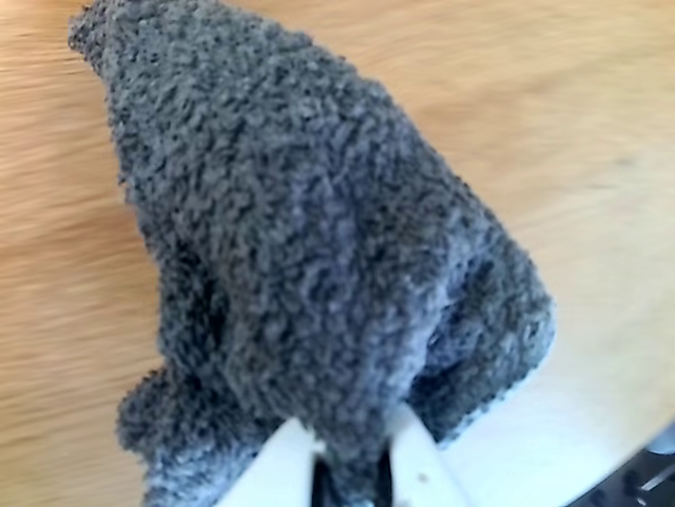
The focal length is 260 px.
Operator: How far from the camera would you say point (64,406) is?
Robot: Around 13.4 cm.
